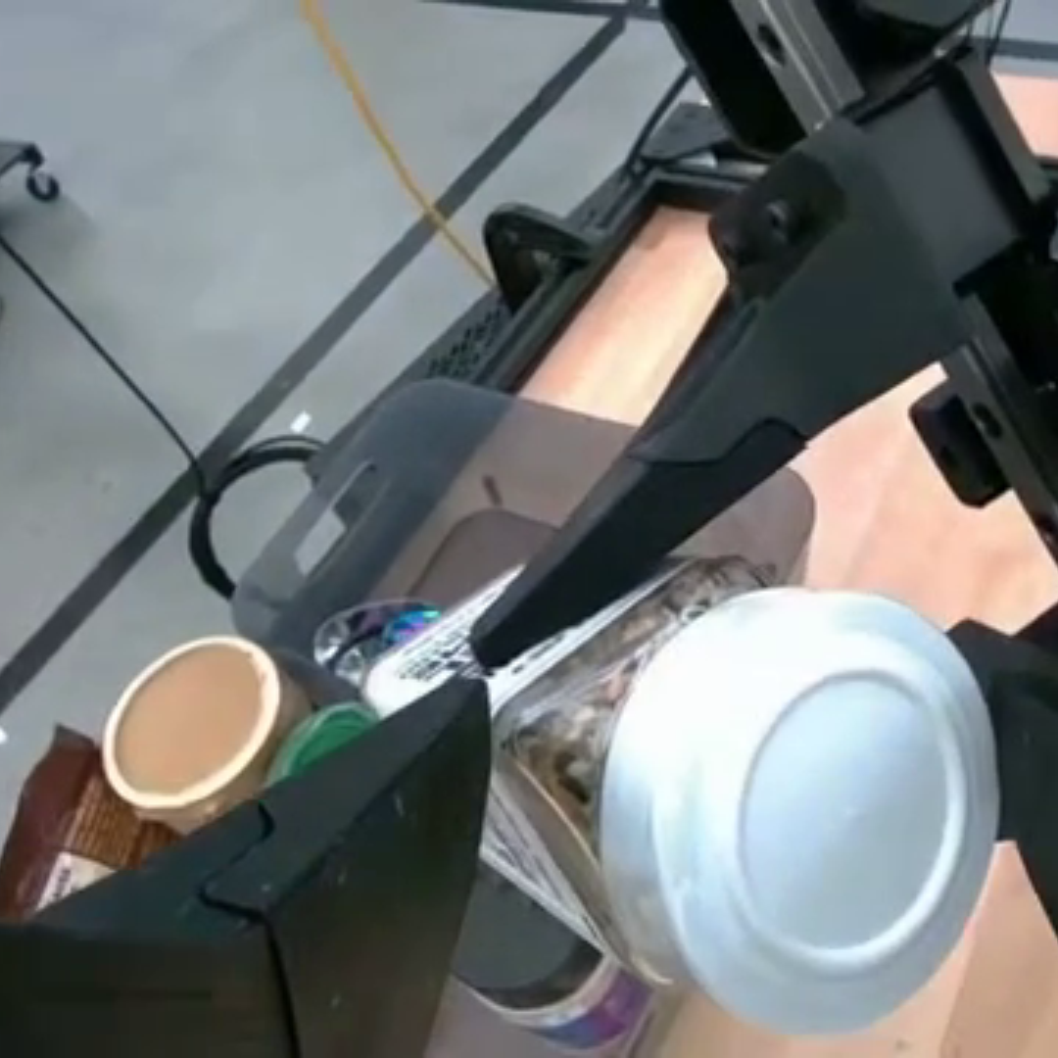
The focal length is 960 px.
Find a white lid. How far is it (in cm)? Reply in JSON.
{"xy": [800, 789], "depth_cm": 9.8}
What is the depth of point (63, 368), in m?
2.04
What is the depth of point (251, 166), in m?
2.44
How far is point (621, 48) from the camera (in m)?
2.48
